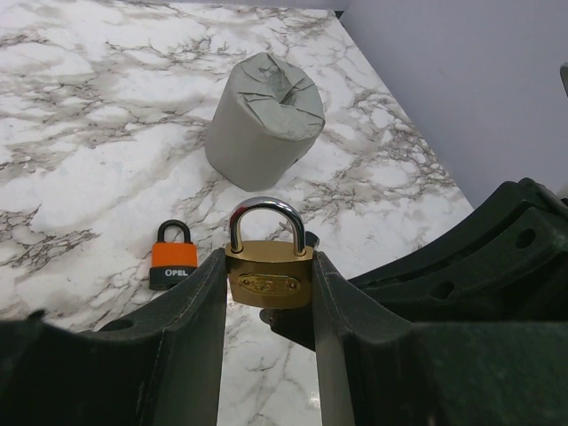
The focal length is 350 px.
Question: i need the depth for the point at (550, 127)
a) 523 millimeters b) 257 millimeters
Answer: a

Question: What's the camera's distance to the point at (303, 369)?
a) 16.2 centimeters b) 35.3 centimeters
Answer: b

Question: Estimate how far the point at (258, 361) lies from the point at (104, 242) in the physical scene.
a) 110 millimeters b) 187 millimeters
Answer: b

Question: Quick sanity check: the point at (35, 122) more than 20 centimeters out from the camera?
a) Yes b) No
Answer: a

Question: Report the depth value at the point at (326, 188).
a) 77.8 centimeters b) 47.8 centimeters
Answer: b

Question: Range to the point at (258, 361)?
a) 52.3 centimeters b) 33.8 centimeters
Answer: b

